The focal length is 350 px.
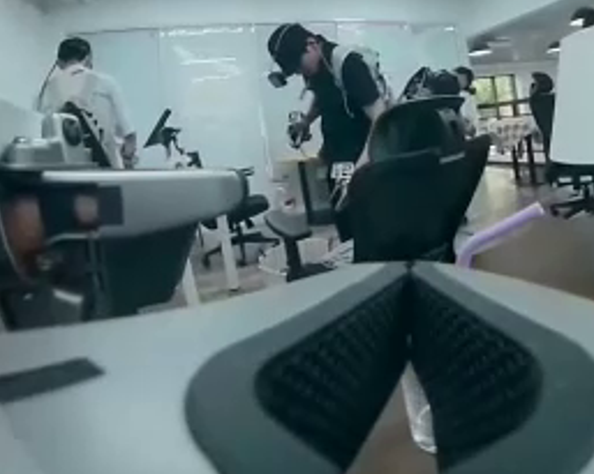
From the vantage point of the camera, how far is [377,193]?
2.713 ft

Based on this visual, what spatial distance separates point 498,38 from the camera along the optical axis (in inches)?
150.34

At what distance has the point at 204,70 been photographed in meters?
3.913

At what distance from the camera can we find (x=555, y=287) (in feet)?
1.469

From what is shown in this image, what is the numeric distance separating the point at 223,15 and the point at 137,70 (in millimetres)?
1192

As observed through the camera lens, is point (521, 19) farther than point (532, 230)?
Yes

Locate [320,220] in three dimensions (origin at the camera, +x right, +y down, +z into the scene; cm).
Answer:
(24.0, -16.8, 389.2)

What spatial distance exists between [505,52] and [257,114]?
11.917ft

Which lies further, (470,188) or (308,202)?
(308,202)

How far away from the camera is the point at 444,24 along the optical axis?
158.80 inches

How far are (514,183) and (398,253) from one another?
132.33 inches

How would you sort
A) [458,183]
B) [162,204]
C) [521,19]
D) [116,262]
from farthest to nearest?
[521,19], [458,183], [116,262], [162,204]

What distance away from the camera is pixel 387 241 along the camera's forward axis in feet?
3.125

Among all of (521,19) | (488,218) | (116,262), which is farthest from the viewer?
(521,19)

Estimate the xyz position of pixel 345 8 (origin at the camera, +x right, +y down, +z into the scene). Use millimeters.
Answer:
(476, -2892, 3861)

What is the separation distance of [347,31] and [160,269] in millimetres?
4555

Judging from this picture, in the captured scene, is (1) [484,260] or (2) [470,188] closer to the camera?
(1) [484,260]

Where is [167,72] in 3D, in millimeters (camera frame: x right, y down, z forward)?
(-1591, -1748, 3864)

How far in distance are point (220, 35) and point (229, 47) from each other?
0.183 meters

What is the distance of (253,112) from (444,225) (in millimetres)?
3525

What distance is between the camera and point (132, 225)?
18.3cm

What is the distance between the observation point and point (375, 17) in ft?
12.876

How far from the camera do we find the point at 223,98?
4012 mm
